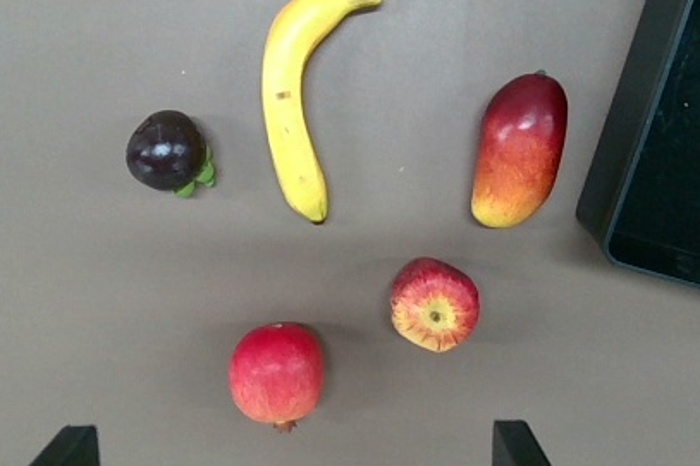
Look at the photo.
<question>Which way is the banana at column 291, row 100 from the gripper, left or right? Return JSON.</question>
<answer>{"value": "left"}</answer>
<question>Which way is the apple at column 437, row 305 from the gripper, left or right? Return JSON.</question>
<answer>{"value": "right"}</answer>
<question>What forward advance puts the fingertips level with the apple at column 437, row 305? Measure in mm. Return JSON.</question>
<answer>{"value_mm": 329}</answer>
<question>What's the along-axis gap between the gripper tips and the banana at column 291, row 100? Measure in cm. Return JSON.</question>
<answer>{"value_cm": 34.7}</answer>
